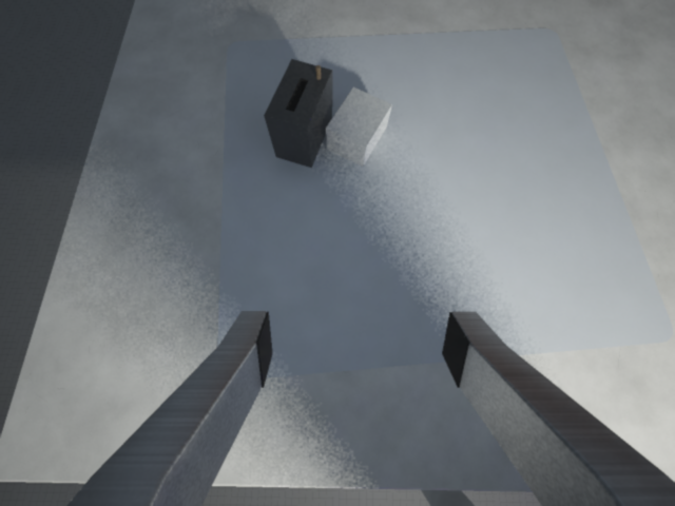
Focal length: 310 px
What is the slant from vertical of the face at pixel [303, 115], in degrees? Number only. 90
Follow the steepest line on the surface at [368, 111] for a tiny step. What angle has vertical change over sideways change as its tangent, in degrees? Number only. 0
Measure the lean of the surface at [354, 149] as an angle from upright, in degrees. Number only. 0
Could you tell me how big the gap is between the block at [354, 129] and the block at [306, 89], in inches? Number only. 0.3
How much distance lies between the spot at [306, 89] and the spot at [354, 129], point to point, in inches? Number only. 2.6
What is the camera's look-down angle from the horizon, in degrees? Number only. 73
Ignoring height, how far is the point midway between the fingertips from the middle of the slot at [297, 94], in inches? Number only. 9.8
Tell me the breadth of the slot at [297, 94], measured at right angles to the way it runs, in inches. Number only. 0.4
